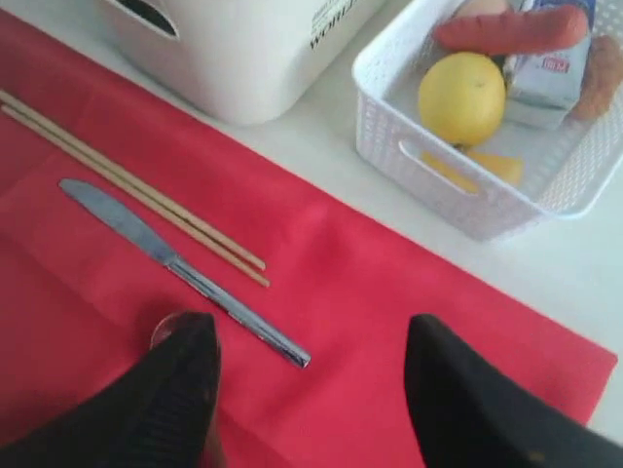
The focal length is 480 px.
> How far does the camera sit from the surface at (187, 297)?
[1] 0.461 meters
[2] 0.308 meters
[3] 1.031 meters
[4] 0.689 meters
2
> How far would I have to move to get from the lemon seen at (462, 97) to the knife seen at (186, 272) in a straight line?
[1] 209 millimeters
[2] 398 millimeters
1
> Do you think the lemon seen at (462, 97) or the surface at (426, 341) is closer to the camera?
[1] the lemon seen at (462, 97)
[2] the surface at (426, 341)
2
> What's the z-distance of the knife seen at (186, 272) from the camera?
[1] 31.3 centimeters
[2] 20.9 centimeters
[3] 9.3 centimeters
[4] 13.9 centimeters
1
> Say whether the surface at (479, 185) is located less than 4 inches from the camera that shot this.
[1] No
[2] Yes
1
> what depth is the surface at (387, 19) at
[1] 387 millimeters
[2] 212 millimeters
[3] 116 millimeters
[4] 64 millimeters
1
